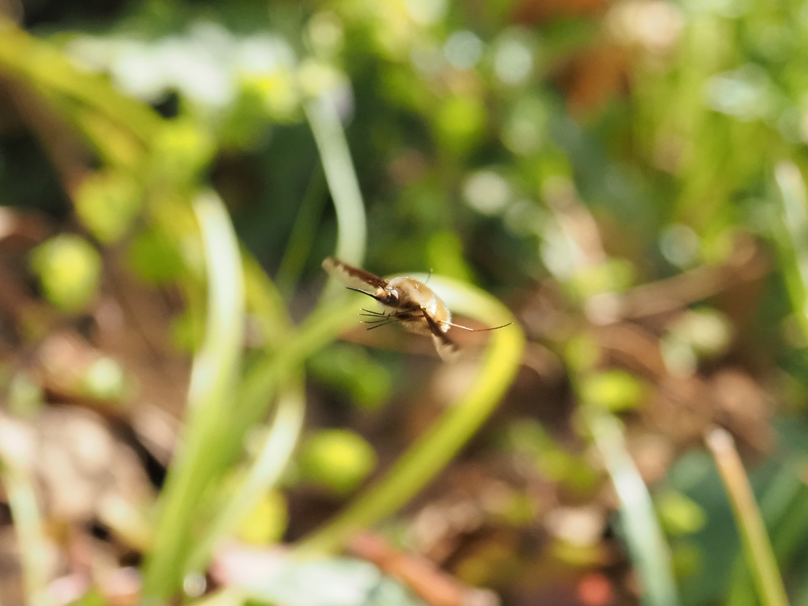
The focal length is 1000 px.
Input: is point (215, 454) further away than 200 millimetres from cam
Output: nope
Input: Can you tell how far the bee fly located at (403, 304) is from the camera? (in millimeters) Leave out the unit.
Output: 92
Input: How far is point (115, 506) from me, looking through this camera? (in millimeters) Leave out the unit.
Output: 136
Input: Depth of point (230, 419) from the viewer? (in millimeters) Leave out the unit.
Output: 134
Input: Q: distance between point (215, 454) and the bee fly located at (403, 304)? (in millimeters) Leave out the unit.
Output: 48
